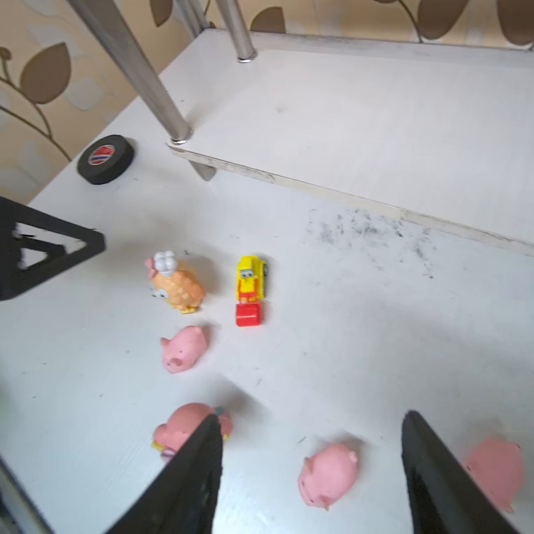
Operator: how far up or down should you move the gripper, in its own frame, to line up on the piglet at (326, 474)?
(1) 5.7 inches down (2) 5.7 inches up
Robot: (1)
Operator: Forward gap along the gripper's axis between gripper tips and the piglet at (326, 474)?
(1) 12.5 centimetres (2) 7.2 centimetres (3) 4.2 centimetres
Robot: (2)
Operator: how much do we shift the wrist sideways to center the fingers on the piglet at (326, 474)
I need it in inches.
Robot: 0.6 inches right.
